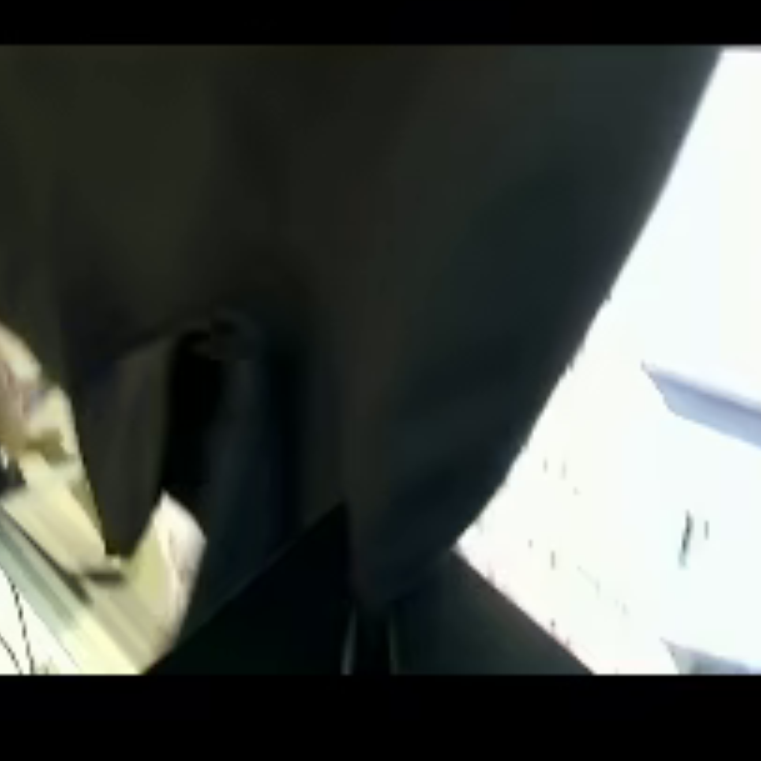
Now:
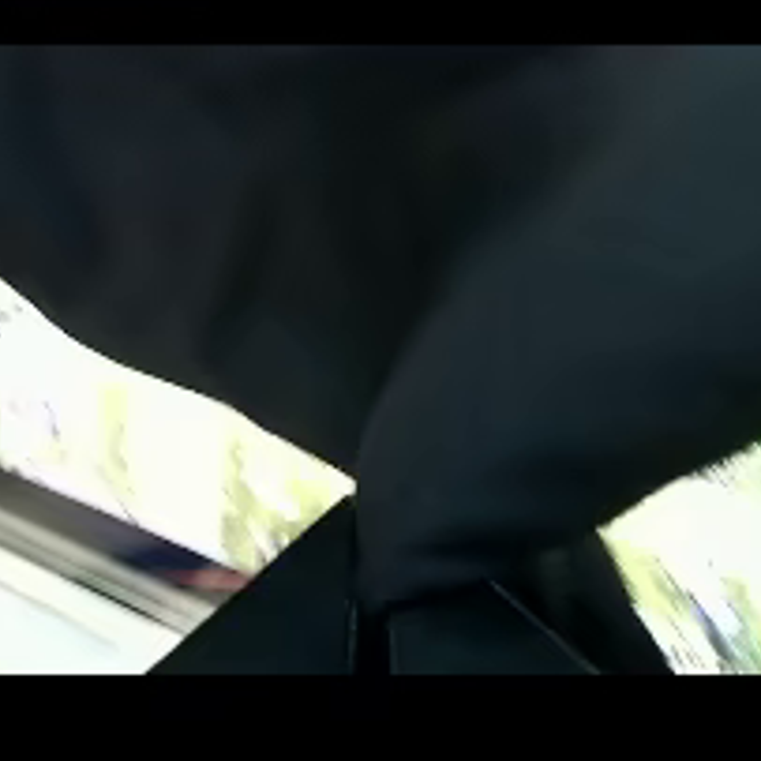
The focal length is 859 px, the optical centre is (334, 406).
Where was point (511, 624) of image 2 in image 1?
on the gripper
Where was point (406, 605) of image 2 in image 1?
on the gripper
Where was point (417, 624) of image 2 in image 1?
on the gripper
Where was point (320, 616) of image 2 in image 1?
on the gripper
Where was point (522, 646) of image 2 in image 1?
on the gripper
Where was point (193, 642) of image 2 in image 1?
on the gripper
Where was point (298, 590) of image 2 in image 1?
on the gripper
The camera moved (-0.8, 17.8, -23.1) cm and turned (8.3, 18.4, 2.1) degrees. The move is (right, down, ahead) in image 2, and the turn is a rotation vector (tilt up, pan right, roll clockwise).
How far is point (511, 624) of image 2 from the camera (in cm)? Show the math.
Same point in image 1: it moves with the camera, so can't triangulate
Depth ≈ 11.1 cm
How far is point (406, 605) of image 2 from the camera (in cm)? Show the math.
Same point in image 1: it moves with the camera, so can't triangulate
Depth ≈ 12.1 cm
